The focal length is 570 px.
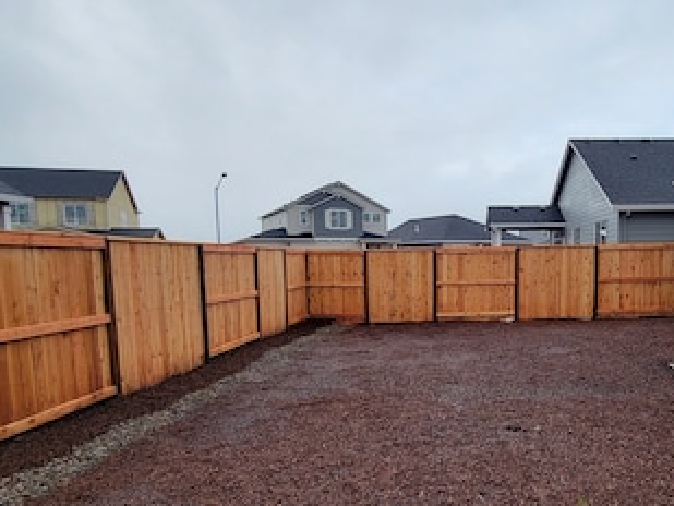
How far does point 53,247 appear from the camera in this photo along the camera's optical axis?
219 inches

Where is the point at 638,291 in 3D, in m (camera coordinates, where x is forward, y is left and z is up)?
(11.88, -6.89, -0.85)

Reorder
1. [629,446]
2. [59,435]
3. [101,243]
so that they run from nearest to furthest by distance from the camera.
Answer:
[629,446] < [59,435] < [101,243]

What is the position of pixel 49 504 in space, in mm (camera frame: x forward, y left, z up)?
(3588, 1617, -1496)

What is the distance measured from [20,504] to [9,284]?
1919 mm

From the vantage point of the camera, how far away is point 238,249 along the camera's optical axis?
965 cm

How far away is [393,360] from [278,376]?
1650 millimetres

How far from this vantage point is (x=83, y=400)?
5.73m

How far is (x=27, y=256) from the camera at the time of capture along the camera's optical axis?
5231 mm

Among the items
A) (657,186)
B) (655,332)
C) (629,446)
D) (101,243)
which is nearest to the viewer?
(629,446)

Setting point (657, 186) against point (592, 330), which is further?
point (657, 186)

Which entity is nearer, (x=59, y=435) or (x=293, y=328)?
(x=59, y=435)

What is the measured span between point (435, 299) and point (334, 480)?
9673 mm

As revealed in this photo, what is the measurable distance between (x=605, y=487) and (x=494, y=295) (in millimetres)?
9914

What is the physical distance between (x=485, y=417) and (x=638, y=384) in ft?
7.05

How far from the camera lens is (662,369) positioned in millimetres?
6271

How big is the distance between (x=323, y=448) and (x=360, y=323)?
8.72m

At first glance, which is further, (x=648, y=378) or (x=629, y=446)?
(x=648, y=378)

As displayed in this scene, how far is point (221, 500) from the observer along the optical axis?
3.42m

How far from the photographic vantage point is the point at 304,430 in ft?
15.6

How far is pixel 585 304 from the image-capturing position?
1212 centimetres

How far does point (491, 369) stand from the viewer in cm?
690

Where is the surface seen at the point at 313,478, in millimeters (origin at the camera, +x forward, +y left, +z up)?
(3644, 135, -1475)
